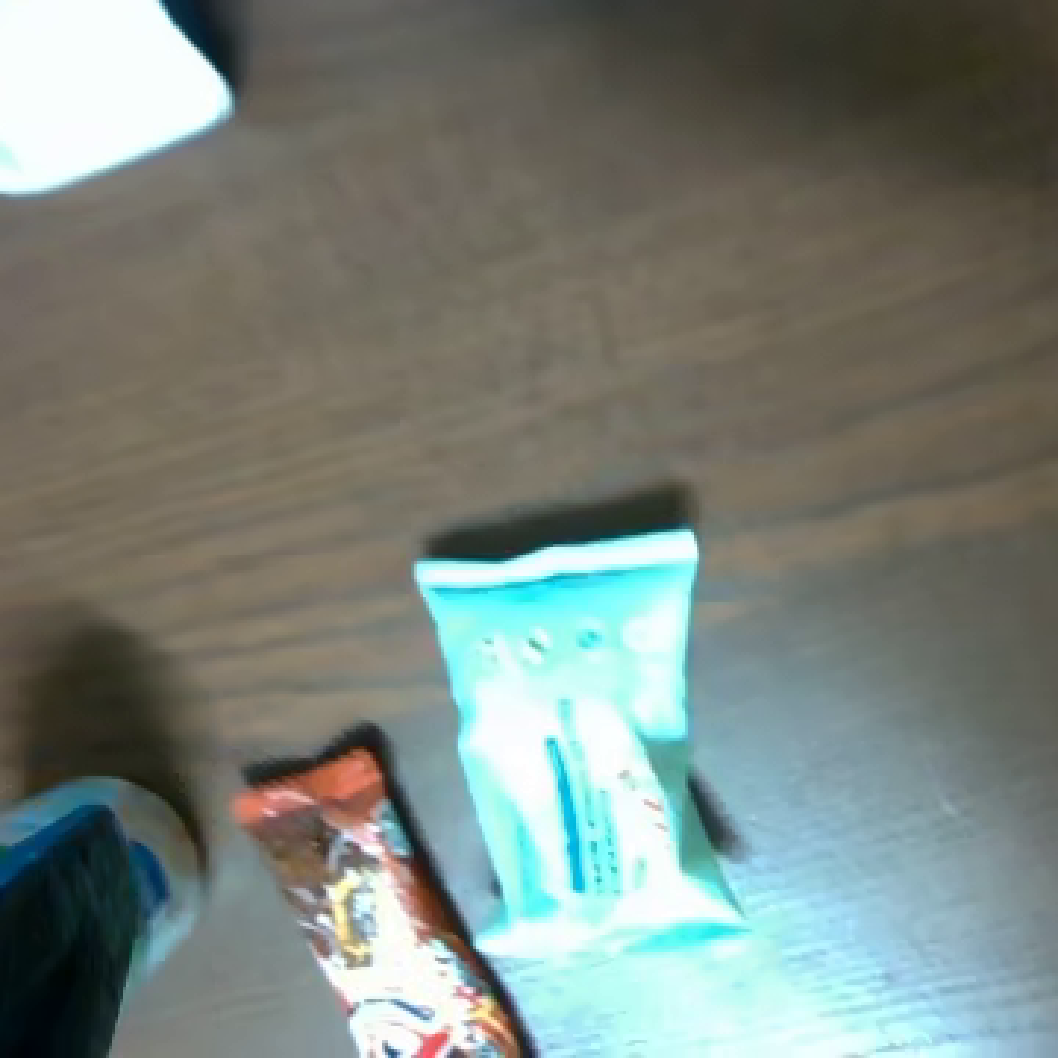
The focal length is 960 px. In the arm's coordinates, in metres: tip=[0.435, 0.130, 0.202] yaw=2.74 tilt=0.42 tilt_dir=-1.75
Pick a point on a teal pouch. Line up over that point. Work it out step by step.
Teal pouch: at (562, 621)
Spot straight below the gripper: (653, 633)
Offset right in the image ≈ -0.027 m
Offset up in the image ≈ 0.002 m
Image right, in the arm's axes = (cos(yaw), sin(yaw)) = (cos(2.74), sin(2.74)) = (-0.920, 0.391)
Image up, in the arm's axes = (-sin(yaw), cos(yaw)) = (-0.391, -0.920)
Move = offset right × image right + offset up × image up = -0.027 × (-0.920, 0.391) + 0.002 × (-0.391, -0.920) = (0.024, -0.012) m
Goal = tip + move = (0.435, 0.130) + (0.024, -0.012) = (0.459, 0.118) m
Distance to move = √(0.024² + (-0.012)²) = 0.027 m
Lined up before moving (within 0.02 m)? 0.027 ≥ 0.02, so no
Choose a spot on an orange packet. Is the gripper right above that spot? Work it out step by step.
Orange packet: at (407, 971)
Spot straight below the gripper: (653, 633)
Offset right in the image ≈ -0.077 m
Offset up in the image ≈ -0.111 m
Image right, in the arm's axes = (cos(yaw), sin(yaw)) = (cos(2.74), sin(2.74)) = (-0.920, 0.391)
Image up, in the arm's axes = (-sin(yaw), cos(yaw)) = (-0.391, -0.920)
Move = offset right × image right + offset up × image up = -0.077 × (-0.920, 0.391) + (-0.111) × (-0.391, -0.920) = (0.114, 0.072) m
Goal = tip + move = (0.435, 0.130) + (0.114, 0.072) = (0.549, 0.202) m
Distance to move = √(0.114² + 0.072²) = 0.135 m
Lined up (within 0.02 m)? 0.135 ≥ 0.02, so no
